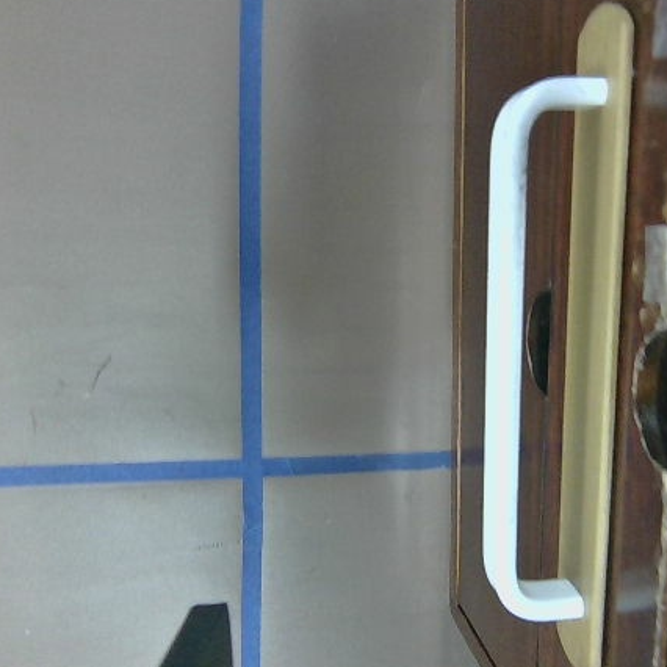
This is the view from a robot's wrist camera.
width across the pale metal handle at (x=572, y=595): 3.7 cm
physical length of the pale metal handle at (x=572, y=595): 16.7 cm
